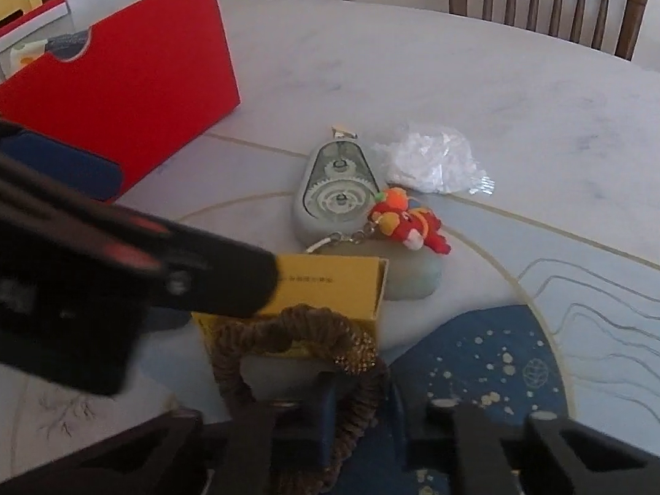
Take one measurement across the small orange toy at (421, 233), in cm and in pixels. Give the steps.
Real span ≈ 3.9 cm
Edges: (377, 200), (448, 253)
Span in the image = √((448 - 377)² + (253 - 200)²) = 89 px
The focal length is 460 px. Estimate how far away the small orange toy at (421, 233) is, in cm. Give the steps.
Distance from the camera = focal length · real span / span in the image = 460 · 3.9 / 89 = 20.2 cm
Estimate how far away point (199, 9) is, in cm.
24.6
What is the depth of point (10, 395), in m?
0.17
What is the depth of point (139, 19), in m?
0.22
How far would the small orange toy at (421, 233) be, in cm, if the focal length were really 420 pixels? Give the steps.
Distance from the camera = focal length · real span / span in the image = 420 · 3.9 / 89 = 18.4 cm
